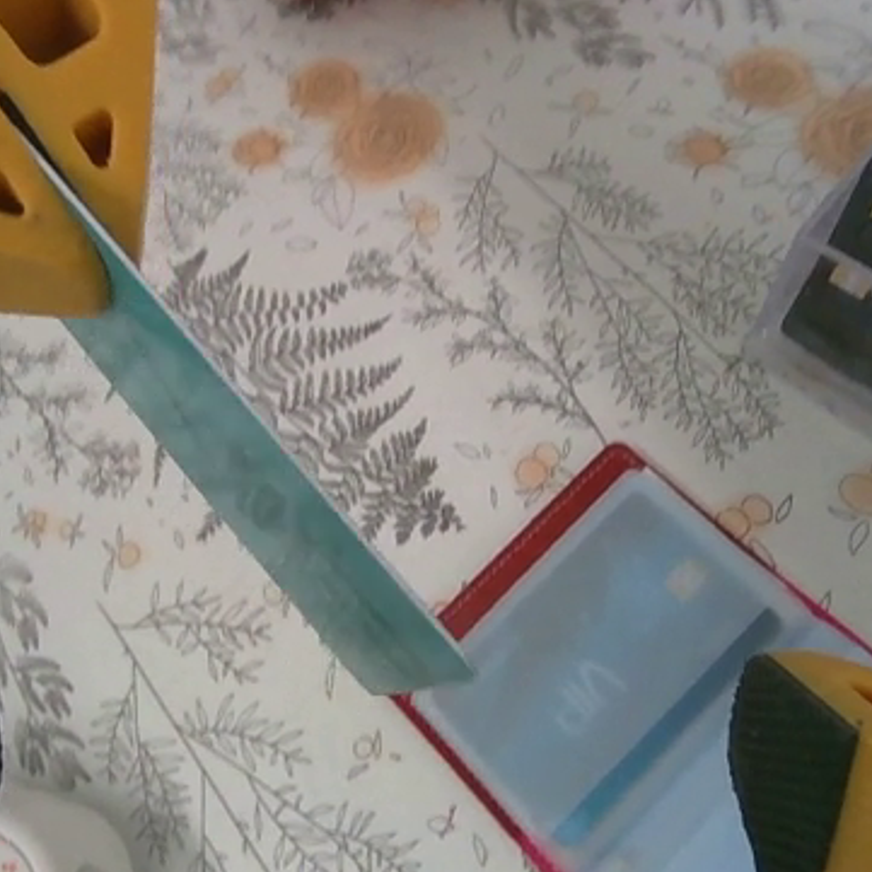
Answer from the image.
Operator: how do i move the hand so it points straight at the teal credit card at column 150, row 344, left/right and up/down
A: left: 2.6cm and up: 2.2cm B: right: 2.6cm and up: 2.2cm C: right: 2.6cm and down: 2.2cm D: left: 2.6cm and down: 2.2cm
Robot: A
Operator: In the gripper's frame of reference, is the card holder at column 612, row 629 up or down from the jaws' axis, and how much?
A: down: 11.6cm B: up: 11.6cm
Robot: A
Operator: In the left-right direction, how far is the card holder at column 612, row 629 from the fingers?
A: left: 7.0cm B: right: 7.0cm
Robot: B
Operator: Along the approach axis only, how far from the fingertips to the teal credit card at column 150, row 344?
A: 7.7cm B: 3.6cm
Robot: B
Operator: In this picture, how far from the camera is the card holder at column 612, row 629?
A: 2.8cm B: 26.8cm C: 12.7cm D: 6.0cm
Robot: B
